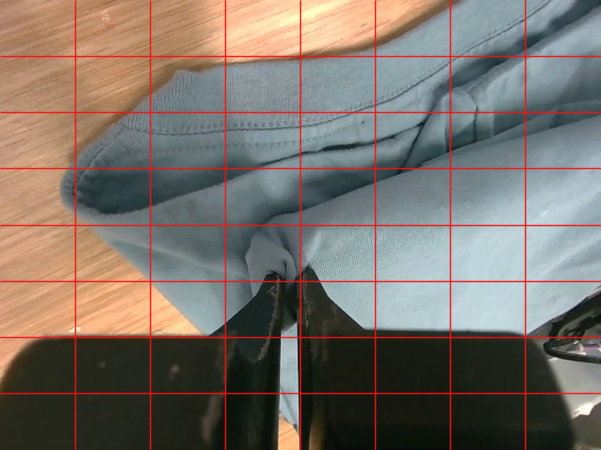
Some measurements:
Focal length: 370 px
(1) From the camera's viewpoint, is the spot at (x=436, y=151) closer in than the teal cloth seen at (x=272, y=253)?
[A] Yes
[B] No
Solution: B
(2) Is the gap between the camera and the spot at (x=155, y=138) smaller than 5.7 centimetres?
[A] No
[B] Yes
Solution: A
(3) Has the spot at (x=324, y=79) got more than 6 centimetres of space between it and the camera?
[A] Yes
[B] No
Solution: A
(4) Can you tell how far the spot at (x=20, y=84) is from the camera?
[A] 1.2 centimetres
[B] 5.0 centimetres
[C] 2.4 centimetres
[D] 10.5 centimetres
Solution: D
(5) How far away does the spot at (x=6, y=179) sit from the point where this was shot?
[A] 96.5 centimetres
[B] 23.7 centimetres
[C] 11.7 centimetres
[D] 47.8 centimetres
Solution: C
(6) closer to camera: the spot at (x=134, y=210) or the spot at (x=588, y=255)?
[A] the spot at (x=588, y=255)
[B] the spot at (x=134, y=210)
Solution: B
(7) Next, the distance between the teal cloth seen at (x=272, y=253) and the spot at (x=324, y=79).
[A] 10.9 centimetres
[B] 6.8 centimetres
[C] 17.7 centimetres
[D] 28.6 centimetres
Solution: B
